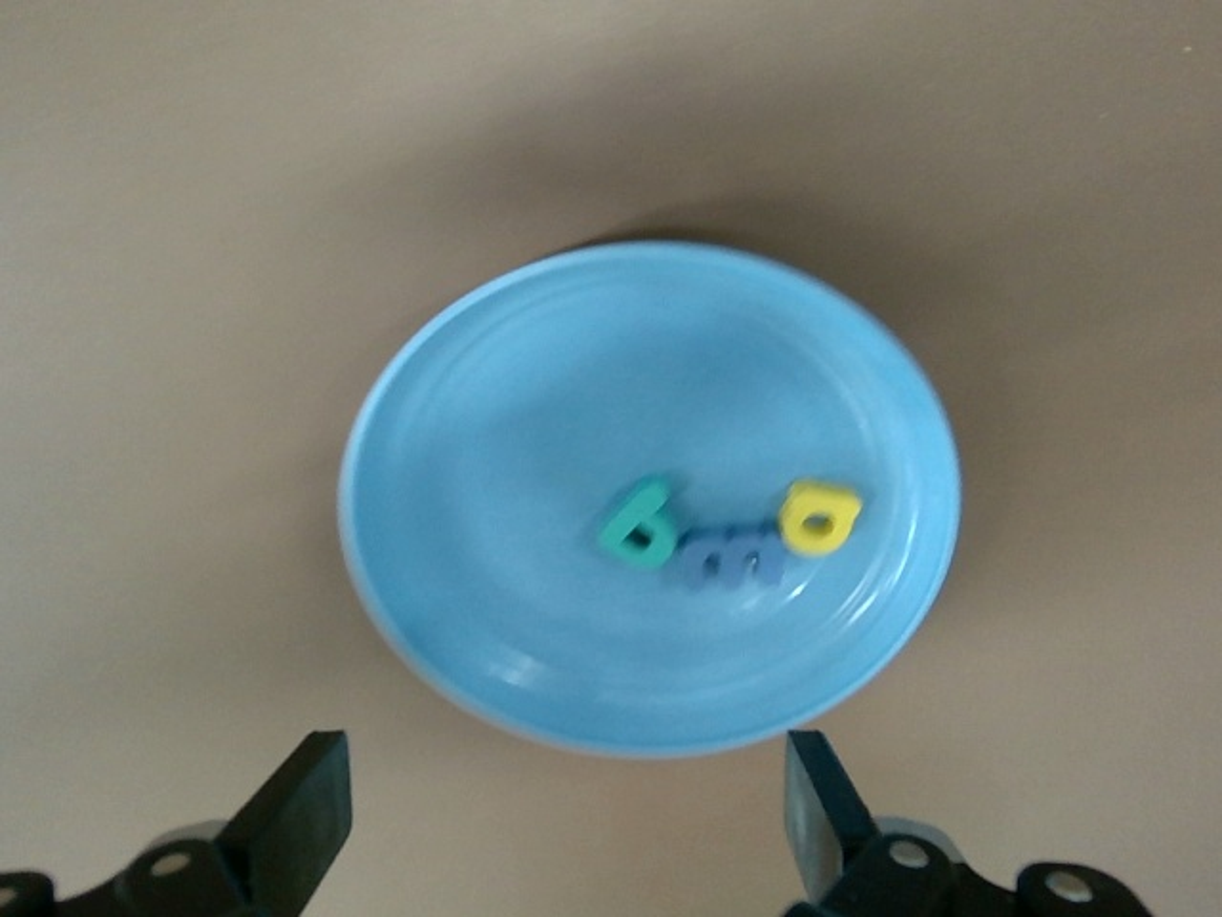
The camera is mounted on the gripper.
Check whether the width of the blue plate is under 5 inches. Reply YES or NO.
NO
